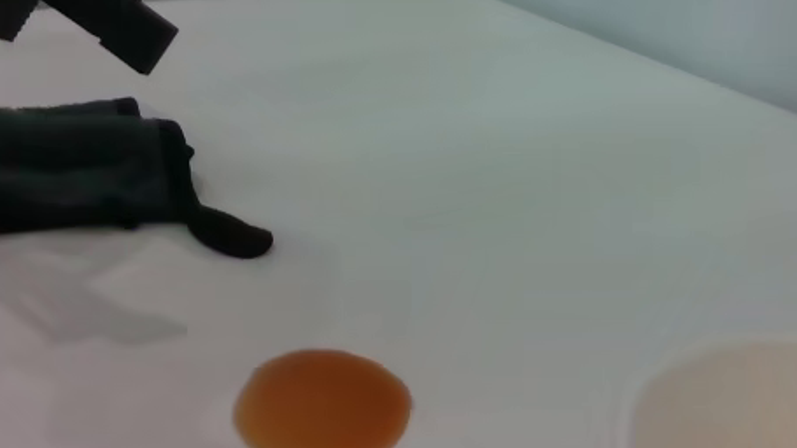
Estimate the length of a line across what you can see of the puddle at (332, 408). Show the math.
Actual size: about 4.7 cm
Opposite edges: (233, 408), (410, 408)
Size in the image = 410 - 233 = 177 px
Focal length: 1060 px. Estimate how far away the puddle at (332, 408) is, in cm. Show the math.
Depth = focal length * actual size / size in the image = 1060 * 4.7 / 177 = 28.1 cm
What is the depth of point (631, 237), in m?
0.41
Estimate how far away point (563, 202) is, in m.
0.44
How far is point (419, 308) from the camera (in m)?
0.35
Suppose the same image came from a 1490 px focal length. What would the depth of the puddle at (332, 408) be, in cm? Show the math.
Depth = focal length * actual size / size in the image = 1490 * 4.7 / 177 = 39.6 cm
